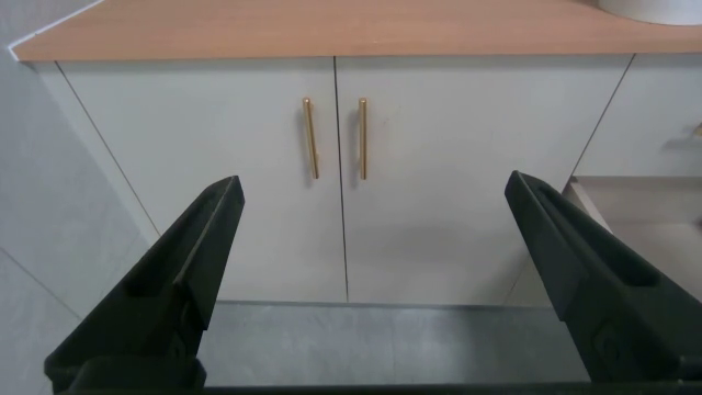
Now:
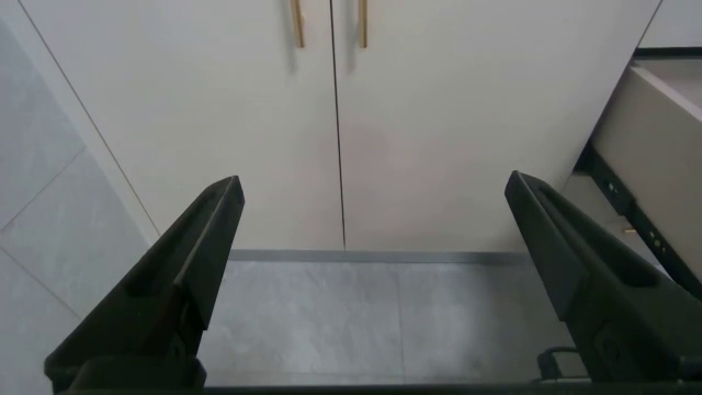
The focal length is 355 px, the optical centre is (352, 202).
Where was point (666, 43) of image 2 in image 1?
[595, 171]
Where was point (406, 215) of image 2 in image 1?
[398, 278]
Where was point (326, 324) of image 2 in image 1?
[331, 363]
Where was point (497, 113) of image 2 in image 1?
[469, 213]
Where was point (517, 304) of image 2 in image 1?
[492, 346]
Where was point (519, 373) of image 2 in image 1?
out of view
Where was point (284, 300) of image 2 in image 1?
[296, 341]
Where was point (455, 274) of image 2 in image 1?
[442, 320]
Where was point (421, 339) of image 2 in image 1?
[411, 377]
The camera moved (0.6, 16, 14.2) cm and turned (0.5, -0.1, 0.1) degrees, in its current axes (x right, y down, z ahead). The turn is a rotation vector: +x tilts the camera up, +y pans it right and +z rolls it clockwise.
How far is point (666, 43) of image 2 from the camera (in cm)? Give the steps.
In image 1: (595, 171)
Lens distortion: too large to triangulate
Depth by eye ≈ 45.6 cm
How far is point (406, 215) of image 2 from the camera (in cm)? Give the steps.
In image 1: (398, 278)
Lens distortion: small
Without the rotation = (398, 278) rotated by (-0.5, 0.1, -0.1) degrees = (399, 281)
Shift in y = 281 − 215 = 66 px
Pixels from centre = 281 − 202 = 79 px
Depth = (focal length × move down − pixels from centre × move ahead) / shift = (355 × 16 − 79 × 14.2) / 66 = (5680 − 1121.8) / 66 = 4558.2 / 66 = 69.1 cm
